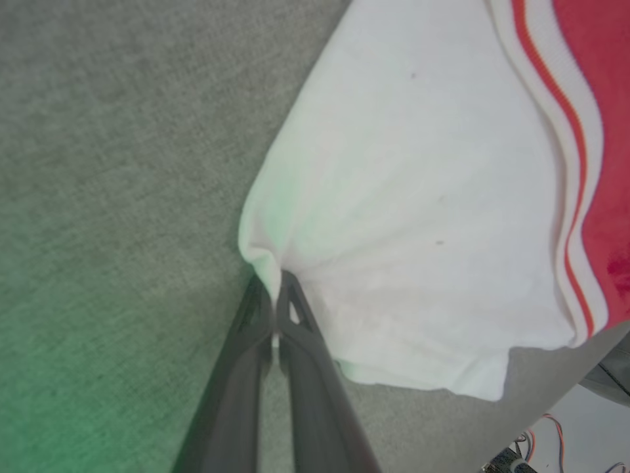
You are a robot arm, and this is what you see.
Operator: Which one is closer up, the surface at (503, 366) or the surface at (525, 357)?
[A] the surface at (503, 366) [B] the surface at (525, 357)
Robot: A
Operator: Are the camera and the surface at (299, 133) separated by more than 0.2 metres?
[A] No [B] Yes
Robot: A
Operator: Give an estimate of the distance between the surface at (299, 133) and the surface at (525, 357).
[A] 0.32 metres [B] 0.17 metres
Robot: B
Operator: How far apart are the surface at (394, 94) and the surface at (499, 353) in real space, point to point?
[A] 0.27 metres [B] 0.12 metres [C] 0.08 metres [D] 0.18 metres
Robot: B
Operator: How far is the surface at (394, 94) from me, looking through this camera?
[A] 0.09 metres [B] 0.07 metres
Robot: A
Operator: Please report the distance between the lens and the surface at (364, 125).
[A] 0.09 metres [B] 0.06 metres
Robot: A
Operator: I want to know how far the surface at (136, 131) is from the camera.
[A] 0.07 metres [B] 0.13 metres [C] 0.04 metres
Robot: A
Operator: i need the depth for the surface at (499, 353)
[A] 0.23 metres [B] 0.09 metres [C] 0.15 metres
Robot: C
